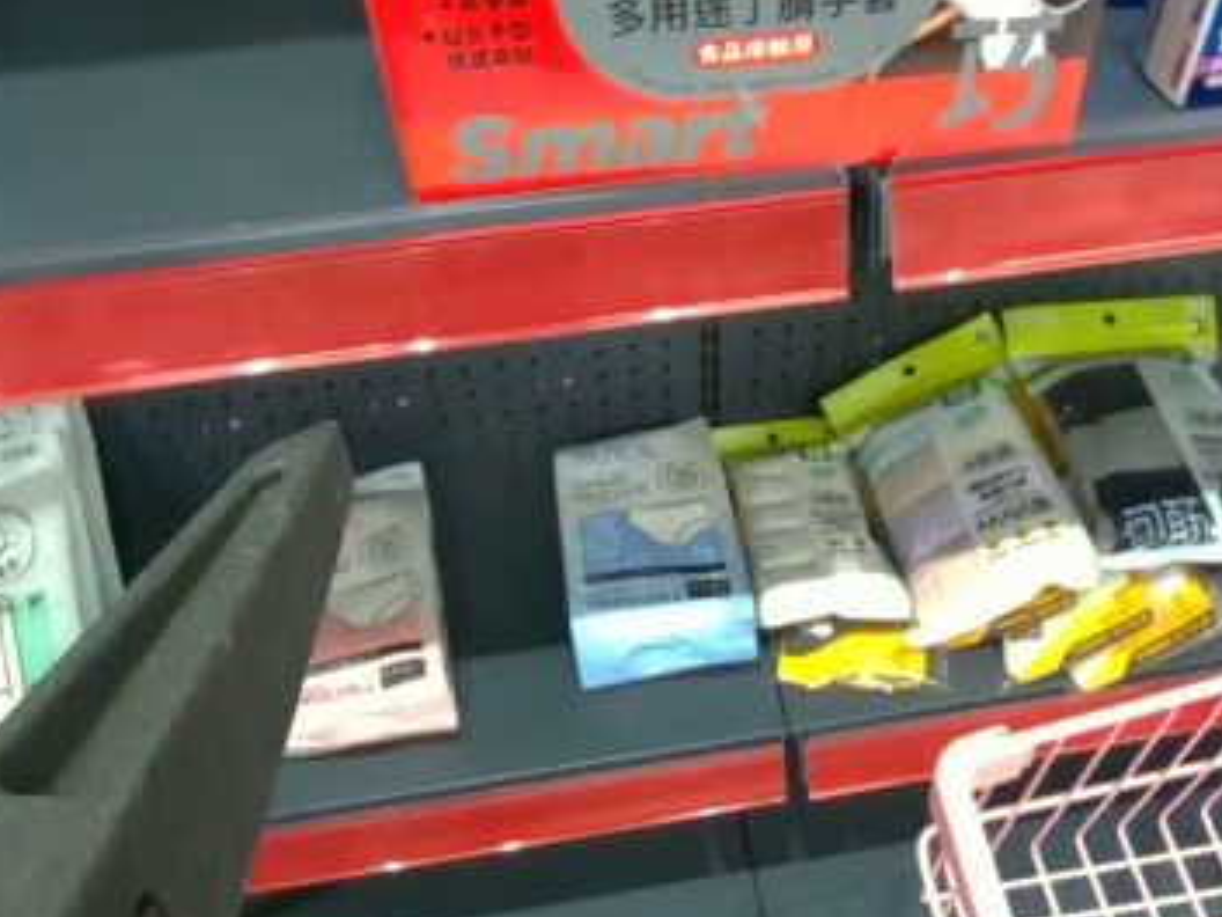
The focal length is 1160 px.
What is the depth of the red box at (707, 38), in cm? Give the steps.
Actual size ~ 22.5 cm
Edge pixels: (376, 38), (1095, 38)
Apparent size = 1095 - 376 = 719 px
Distance from the camera = focal length * actual size / apparent size = 1160 * 22.5 / 719 = 36.3 cm
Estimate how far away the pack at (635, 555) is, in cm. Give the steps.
Actual size ~ 11.3 cm
Edge pixels: (565, 569), (735, 536)
Apparent size = sqrt((735 - 565)**2 + (569 - 536)**2) = 173 px
Distance from the camera = focal length * actual size / apparent size = 1160 * 11.3 / 173 = 75.8 cm
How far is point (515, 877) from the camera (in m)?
1.053
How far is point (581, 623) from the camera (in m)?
0.720
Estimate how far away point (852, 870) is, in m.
1.058
